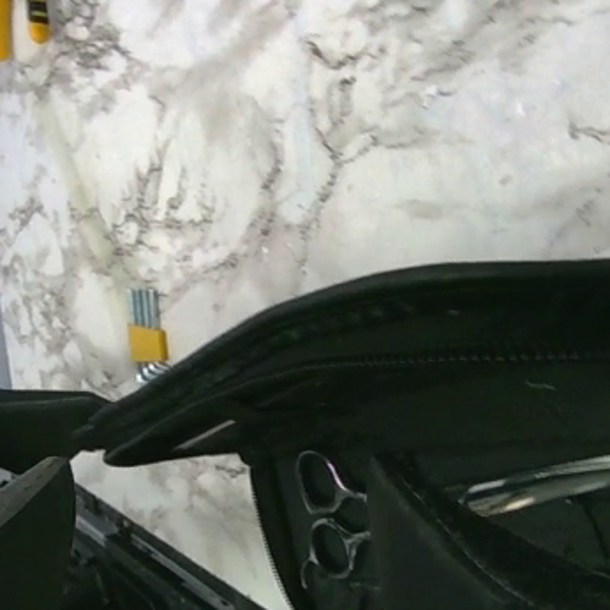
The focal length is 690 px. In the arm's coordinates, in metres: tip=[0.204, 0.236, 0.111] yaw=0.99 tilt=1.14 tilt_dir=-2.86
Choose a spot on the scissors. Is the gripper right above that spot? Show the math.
Scissors: at (323, 499)
Spot straight below the gripper: (493, 408)
Gap right in the image ≈ -0.078 m
Gap up in the image ≈ -0.056 m
Image right, in the arm's axes = (cos(yaw), sin(yaw)) = (cos(0.99), sin(0.99)) = (0.549, 0.836)
Image up, in the arm's axes = (-sin(yaw), cos(yaw)) = (-0.836, 0.549)
Move = gap right × image right + gap up × image up = -0.078 × (0.549, 0.836) + (-0.056) × (-0.836, 0.549) = (0.004, -0.096) m
Goal = tip + move = (0.204, 0.236) + (0.004, -0.096) = (0.208, 0.140) m
Length of the move = √(0.004² + (-0.096)²) = 0.096 m
Lined up (within 0.02 m)? 0.096 ≥ 0.02, so no
